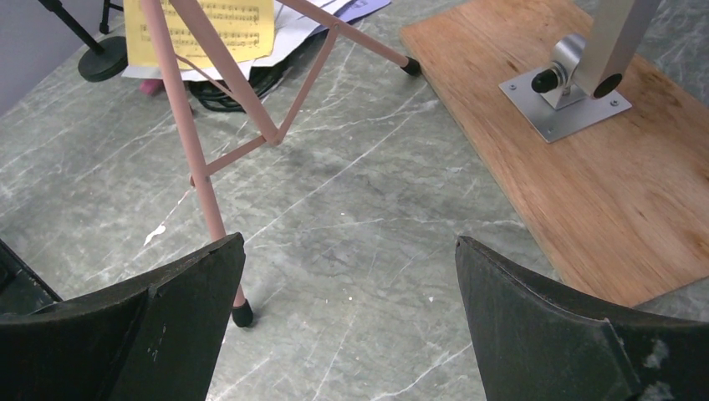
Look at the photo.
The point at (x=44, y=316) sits 6.5 centimetres from the camera.
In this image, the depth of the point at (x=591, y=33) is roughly 30.7 centimetres.
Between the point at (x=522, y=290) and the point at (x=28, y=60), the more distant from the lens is the point at (x=28, y=60).
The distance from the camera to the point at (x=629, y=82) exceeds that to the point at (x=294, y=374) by 6.1 centimetres.
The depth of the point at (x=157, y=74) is 56.2 centimetres.
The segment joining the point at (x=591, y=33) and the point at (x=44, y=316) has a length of 38.7 centimetres.
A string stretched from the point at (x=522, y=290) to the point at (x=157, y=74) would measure 63.2 centimetres.
